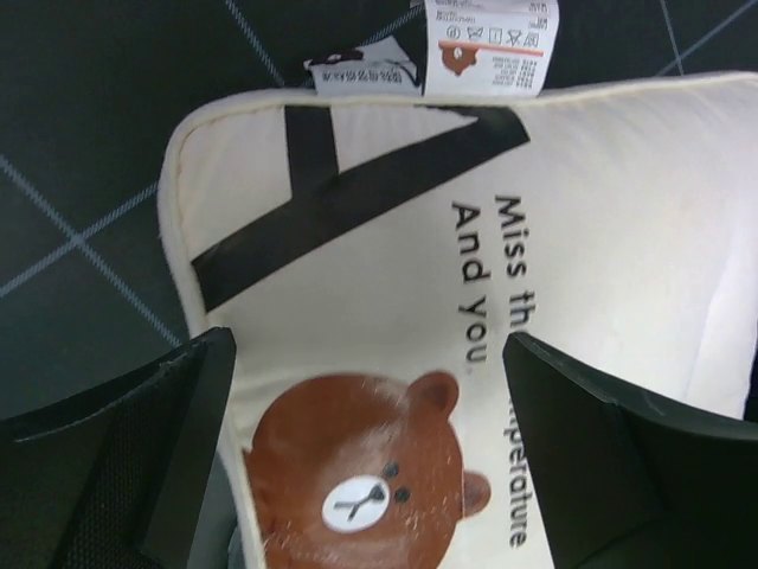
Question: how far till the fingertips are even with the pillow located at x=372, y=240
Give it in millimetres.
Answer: ~32 millimetres

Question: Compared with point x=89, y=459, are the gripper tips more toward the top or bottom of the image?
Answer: top

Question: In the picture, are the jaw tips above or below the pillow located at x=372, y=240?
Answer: below

